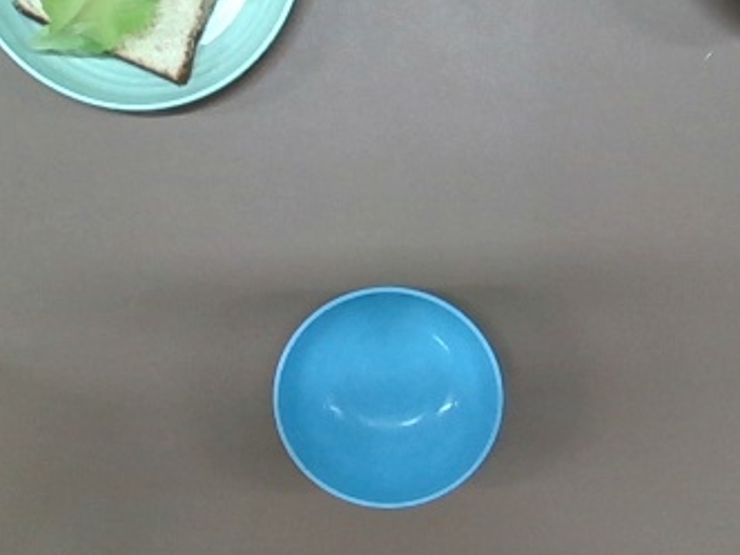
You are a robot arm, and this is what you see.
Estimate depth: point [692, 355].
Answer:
54.9 centimeters
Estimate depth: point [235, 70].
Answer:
51.4 centimeters
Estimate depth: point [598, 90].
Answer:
52.1 centimeters
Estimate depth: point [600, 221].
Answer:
53.6 centimeters
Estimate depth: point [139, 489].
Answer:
58.1 centimeters
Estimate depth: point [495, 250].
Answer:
54.2 centimeters
